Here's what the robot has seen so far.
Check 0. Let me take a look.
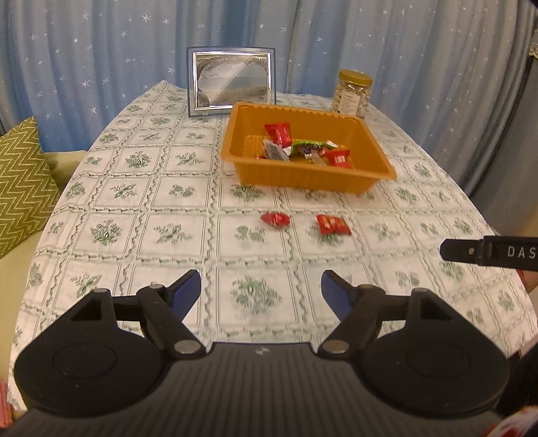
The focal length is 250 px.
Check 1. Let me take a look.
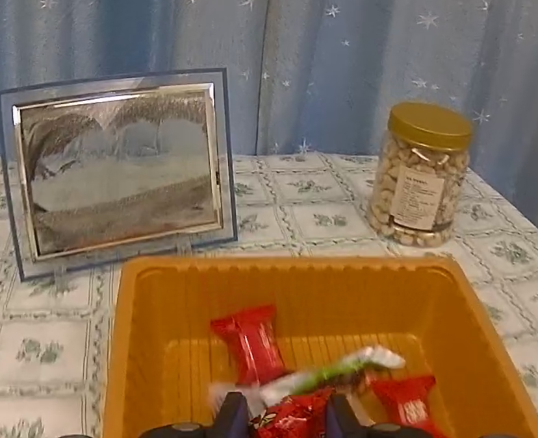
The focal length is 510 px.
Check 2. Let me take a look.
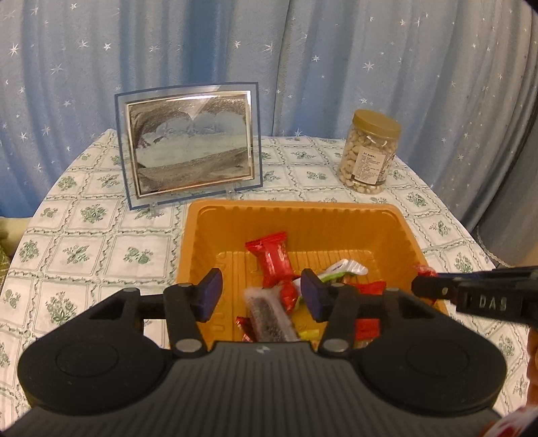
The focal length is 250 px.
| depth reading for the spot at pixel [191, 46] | 0.483 metres |
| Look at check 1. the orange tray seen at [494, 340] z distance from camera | 0.337 metres |
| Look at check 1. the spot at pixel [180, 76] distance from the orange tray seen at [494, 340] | 0.354 metres |
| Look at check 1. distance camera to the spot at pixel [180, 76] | 0.464 metres |
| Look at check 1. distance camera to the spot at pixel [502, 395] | 0.307 metres |
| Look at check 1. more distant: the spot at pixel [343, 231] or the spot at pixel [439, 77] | The spot at pixel [439, 77] |
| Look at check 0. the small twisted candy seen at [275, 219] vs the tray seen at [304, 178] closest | The small twisted candy |
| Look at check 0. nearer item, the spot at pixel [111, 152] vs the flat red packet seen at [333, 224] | The flat red packet seen at [333, 224] |
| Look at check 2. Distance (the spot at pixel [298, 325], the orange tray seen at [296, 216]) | 0.126 metres |
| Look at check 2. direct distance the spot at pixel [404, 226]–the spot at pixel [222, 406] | 0.309 metres |
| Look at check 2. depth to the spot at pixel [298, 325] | 0.245 metres |
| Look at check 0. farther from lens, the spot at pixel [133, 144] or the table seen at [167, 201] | The spot at pixel [133, 144] |
